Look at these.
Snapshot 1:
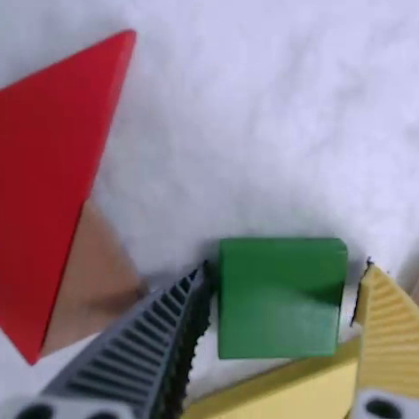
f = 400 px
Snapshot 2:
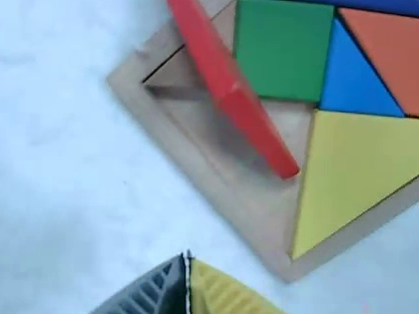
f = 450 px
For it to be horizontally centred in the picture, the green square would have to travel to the left.
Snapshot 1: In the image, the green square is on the right.
